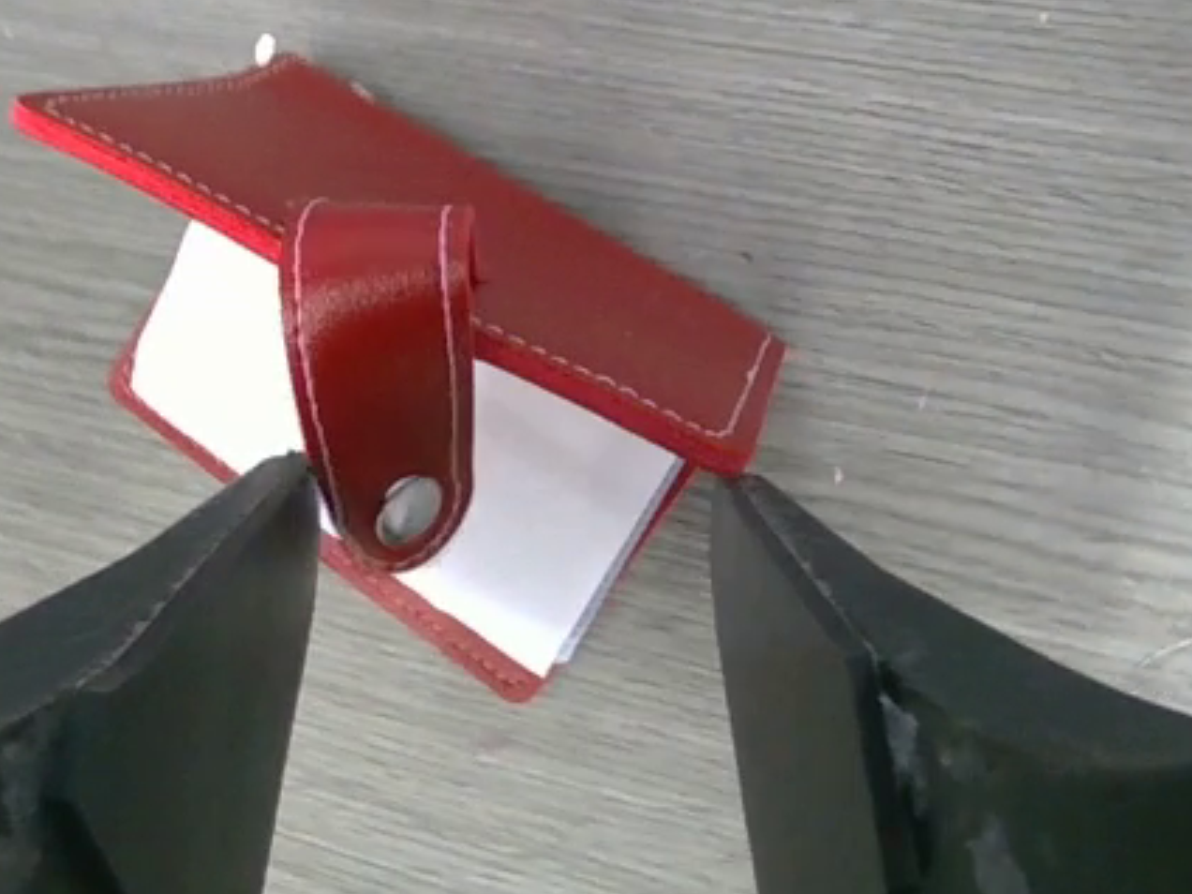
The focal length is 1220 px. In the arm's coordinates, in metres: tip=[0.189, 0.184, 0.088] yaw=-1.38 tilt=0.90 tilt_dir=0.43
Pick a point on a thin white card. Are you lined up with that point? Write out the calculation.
Thin white card: at (574, 479)
Spot straight below the gripper: (593, 460)
Error right in the image ≈ -0.004 m
Error up in the image ≈ -0.003 m
Image right, in the arm's axes = (cos(yaw), sin(yaw)) = (cos(-1.38), sin(-1.38)) = (0.190, -0.982)
Image up, in the arm's axes = (-sin(yaw), cos(yaw)) = (0.982, 0.190)
Move = error right × image right + error up × image up = -0.004 × (0.190, -0.982) + (-0.003) × (0.982, 0.190) = (-0.004, 0.003) m
New position = tip + move = (0.189, 0.184) + (-0.004, 0.003) = (0.185, 0.187) m
Length of the move = √((-0.004)² + 0.003²) = 0.005 m
Lined up (within 0.02 m)? 0.005 < 0.02, so yes
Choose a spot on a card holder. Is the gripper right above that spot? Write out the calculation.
Card holder: at (409, 327)
Spot straight below the gripper: (593, 460)
Error right in the image ≈ -0.007 m
Error up in the image ≈ 0.021 m
Image right, in the arm's axes = (cos(yaw), sin(yaw)) = (cos(-1.38), sin(-1.38)) = (0.190, -0.982)
Image up, in the arm's axes = (-sin(yaw), cos(yaw)) = (0.982, 0.190)
Move = error right × image right + error up × image up = -0.007 × (0.190, -0.982) + 0.021 × (0.982, 0.190) = (0.019, 0.011) m
New position = tip + move = (0.189, 0.184) + (0.019, 0.011) = (0.208, 0.195) m
Length of the move = √(0.019² + 0.011²) = 0.022 m
Lined up (within 0.02 m)? 0.022 ≥ 0.02, so no
